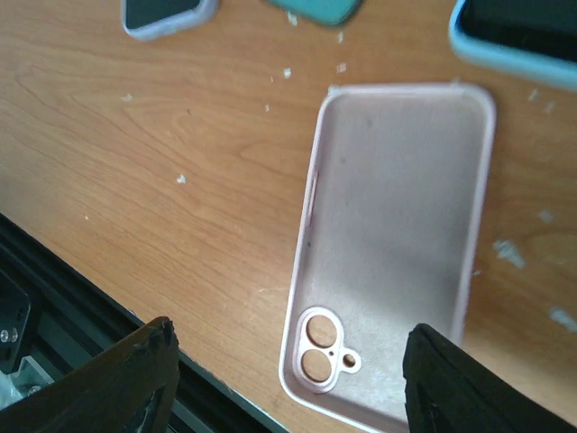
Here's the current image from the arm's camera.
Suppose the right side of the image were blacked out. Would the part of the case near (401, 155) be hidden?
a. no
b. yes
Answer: b. yes
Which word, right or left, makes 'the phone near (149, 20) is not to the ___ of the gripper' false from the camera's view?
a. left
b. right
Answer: a. left
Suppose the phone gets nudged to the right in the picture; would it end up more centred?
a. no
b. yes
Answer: b. yes
